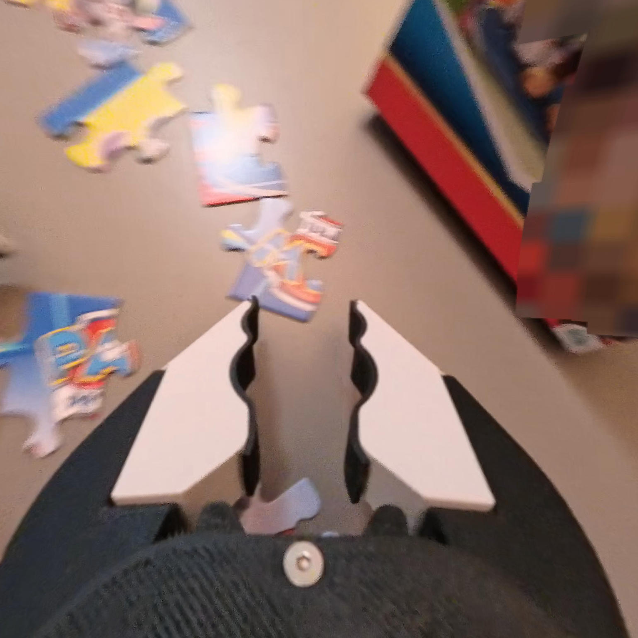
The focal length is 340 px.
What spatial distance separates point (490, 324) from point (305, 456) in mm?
121

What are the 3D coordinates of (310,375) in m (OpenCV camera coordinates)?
(-0.005, 0.029, 0.169)

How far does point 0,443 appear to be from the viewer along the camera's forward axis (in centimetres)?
14.4

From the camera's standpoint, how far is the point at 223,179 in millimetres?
184

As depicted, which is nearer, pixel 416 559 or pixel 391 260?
pixel 416 559

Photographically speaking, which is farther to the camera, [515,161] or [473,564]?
[515,161]

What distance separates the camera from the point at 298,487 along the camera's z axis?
0.157 m

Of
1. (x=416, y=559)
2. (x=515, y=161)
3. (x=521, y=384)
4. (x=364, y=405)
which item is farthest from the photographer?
(x=521, y=384)

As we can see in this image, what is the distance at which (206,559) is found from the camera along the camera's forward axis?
0.157 feet

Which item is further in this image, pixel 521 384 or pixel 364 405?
pixel 521 384

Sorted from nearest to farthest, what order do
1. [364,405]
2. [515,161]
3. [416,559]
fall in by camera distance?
[416,559] → [364,405] → [515,161]

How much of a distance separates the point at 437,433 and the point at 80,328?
16.8 cm

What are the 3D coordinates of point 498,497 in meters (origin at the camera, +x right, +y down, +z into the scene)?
(0.033, 0.034, 0.063)

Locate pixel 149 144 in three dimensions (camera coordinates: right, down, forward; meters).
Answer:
(-0.093, -0.095, 0.183)

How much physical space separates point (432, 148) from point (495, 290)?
83mm

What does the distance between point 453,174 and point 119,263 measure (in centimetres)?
17.6

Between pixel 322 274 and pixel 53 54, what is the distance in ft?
0.641

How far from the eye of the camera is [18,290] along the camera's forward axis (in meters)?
0.159

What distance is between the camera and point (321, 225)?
186 mm

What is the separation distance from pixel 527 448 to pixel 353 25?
0.265 metres

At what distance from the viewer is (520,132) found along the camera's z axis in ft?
0.486

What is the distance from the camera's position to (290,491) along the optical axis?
156 mm

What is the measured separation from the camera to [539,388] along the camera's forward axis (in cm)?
18.3
